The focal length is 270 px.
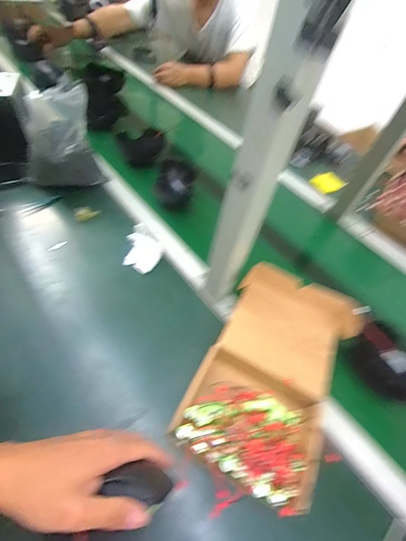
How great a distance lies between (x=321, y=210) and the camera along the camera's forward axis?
740mm

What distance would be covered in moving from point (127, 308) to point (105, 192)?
293 mm

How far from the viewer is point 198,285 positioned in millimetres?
512

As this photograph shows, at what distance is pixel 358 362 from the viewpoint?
1.442 feet

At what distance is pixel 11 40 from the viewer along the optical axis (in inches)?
40.94

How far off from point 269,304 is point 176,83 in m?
1.063

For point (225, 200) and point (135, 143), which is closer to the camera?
point (225, 200)

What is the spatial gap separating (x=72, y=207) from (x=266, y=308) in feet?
1.504

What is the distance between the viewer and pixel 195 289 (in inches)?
20.14

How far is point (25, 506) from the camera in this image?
8.66 inches

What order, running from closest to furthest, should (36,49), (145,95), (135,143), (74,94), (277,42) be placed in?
(277,42)
(74,94)
(135,143)
(36,49)
(145,95)

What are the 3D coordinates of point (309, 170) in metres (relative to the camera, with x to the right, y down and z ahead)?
(0.348, -0.324, 0.878)

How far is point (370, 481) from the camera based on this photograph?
380mm

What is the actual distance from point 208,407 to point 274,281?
220 millimetres

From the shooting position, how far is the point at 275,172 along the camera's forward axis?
0.971 feet

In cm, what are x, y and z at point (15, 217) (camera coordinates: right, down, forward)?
(-39.3, -11.1, 55.9)

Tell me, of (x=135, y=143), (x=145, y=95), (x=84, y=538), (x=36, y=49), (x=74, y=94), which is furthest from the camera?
(x=145, y=95)

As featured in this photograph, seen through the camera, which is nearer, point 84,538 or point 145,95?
point 84,538

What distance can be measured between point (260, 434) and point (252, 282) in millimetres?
218

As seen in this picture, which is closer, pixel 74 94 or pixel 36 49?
pixel 74 94

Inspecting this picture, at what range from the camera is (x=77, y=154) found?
0.571 metres

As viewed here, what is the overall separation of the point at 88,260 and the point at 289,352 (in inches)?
15.52

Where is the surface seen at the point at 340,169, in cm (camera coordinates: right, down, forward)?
(44.9, -33.0, 88.0)
